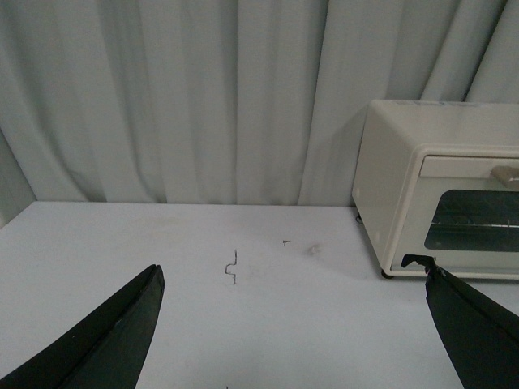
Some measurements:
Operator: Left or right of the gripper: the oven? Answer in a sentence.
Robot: The answer is right.
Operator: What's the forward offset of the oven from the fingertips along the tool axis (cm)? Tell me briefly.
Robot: Approx. 23.7 centimeters.
